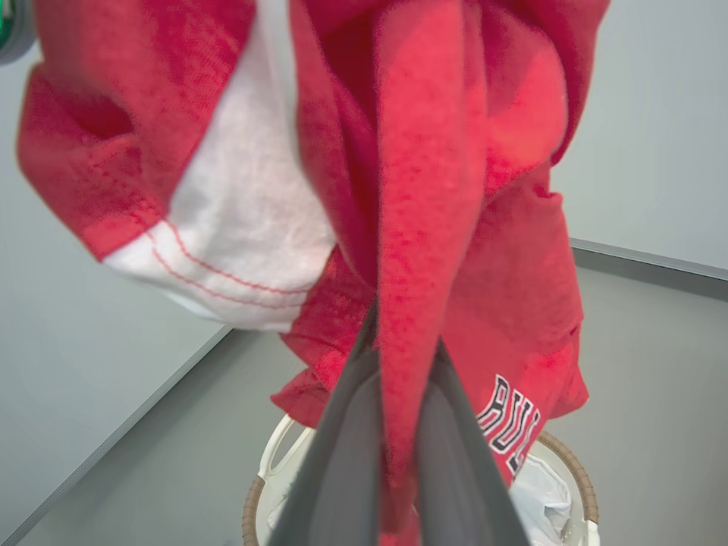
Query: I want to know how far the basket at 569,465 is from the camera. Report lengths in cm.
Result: The camera is 31.6 cm from the basket at 569,465.
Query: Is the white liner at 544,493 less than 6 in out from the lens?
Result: No
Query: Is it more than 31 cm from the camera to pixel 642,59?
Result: Yes
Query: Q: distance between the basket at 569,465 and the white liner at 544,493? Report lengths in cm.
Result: Roughly 4.3 cm.
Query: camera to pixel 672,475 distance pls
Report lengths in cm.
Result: Close to 41.1 cm.
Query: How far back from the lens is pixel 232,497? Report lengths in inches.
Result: The depth is 20.4 in.
